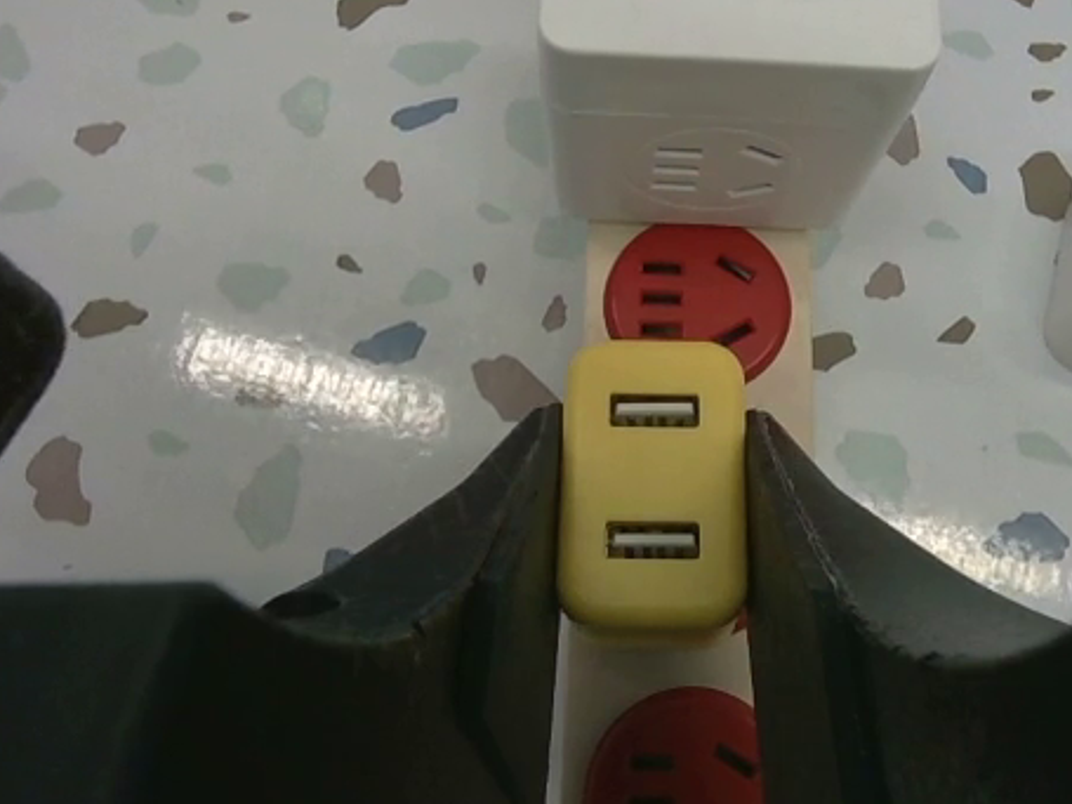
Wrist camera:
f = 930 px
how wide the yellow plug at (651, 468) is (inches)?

around 1.0 inches

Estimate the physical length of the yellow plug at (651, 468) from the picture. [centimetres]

around 4.2 centimetres

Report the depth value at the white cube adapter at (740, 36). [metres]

around 0.131 metres

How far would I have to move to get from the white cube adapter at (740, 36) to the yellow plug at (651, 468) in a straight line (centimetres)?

around 6.2 centimetres

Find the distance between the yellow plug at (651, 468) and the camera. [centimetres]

around 13.1 centimetres

